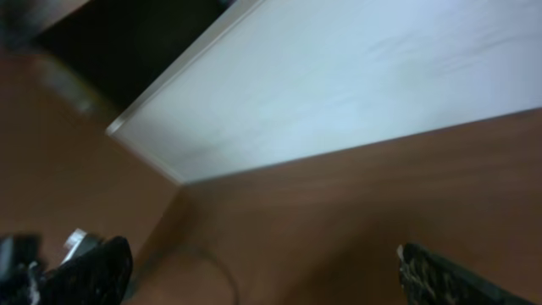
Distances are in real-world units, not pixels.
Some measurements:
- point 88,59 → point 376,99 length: 1.008 m.
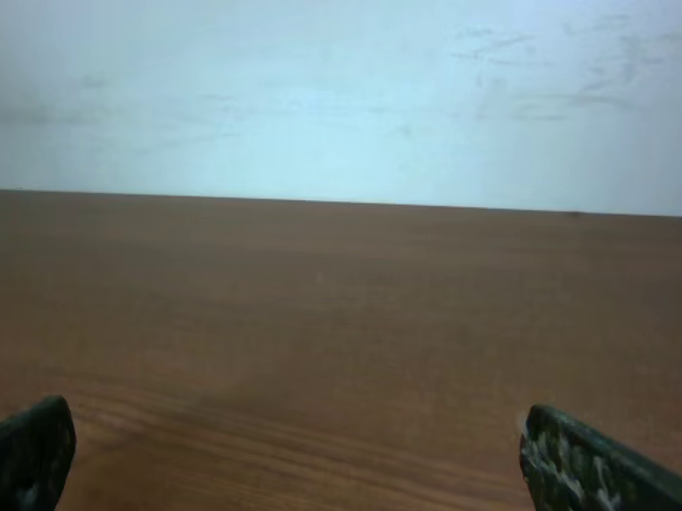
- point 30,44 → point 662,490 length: 0.829 m.
